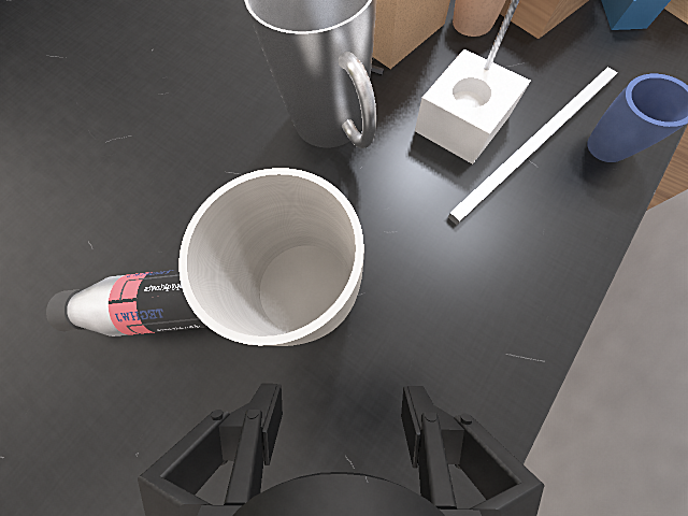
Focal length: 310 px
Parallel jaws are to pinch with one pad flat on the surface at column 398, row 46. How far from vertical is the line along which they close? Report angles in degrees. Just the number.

90

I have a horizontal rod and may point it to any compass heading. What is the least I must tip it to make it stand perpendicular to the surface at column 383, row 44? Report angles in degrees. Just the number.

0

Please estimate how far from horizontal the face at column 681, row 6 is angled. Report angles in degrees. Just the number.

90

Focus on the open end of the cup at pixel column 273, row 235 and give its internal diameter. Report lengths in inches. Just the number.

3.4

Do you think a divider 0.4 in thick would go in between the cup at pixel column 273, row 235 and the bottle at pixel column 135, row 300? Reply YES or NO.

NO

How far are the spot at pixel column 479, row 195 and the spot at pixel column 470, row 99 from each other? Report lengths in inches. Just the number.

3.3

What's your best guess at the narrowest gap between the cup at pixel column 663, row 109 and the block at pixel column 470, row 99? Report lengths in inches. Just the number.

2.4

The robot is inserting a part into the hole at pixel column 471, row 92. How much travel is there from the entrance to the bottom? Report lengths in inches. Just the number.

0.5

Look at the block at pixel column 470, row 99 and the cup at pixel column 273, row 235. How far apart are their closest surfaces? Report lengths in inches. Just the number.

5.2

